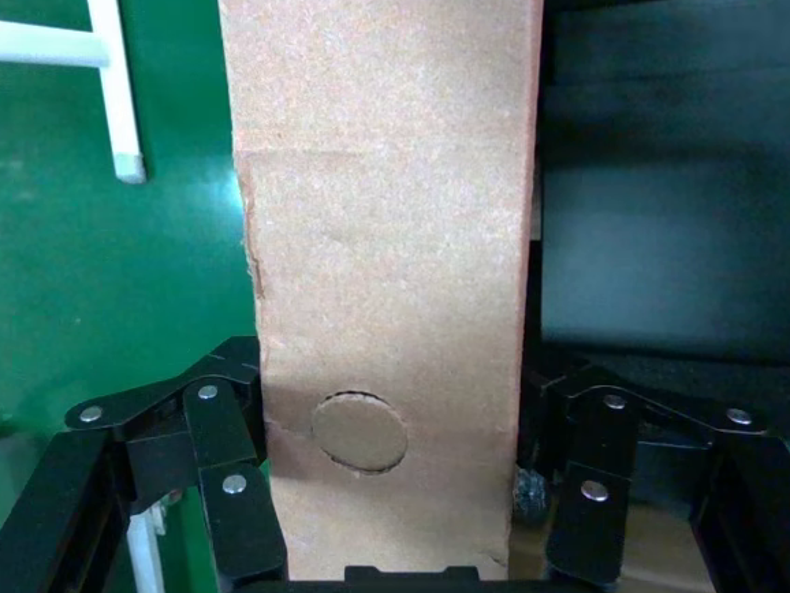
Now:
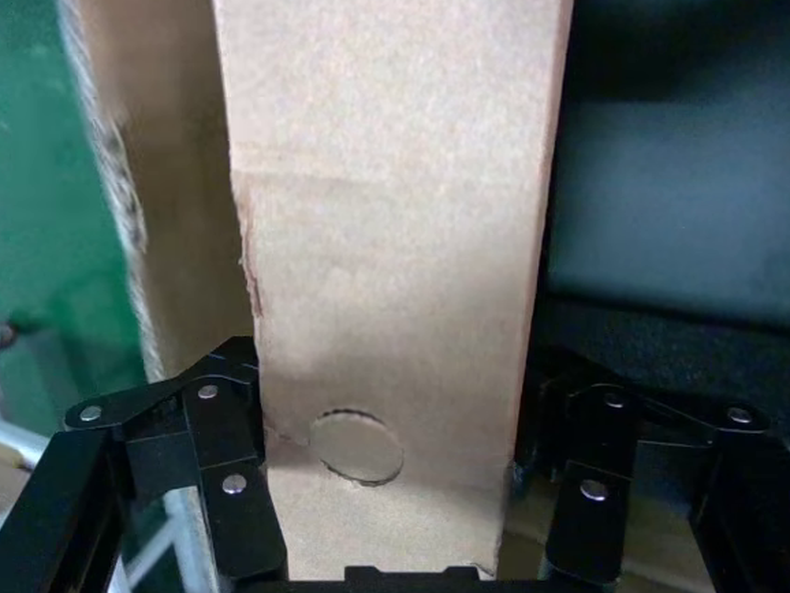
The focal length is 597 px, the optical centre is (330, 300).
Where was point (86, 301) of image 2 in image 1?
[64, 399]
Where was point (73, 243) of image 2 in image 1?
[53, 342]
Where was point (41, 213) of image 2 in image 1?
[22, 313]
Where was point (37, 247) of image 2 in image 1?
[16, 347]
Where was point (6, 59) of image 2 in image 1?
out of view
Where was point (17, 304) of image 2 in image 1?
out of view
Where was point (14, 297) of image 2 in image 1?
out of view
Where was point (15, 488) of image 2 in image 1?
out of view
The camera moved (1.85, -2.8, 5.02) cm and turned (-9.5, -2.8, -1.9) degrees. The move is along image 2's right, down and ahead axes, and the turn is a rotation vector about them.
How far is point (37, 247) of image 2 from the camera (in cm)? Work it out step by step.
In image 1: (16, 347)
Lens distortion: small
With the camera's turn undone = (16, 347) rotated by (9.5, 2.8, 1.9) degrees = (52, 238)
Shift in x = 52 - 37 = 15 px
Pixels from centre = 52 - 330 = -278 px
Depth = (focal length * move right - pixels from centre * move ahead) / shift = (597 * 1.85 - (-278) * 5.02) / 15 = (1104.45 - (-1395.56)) / 15 = 2500.01 / 15 = 166.7 cm
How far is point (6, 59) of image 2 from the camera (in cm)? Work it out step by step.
In image 1: out of view, so can't triangulate
Estimated depth ~ 135.3 cm
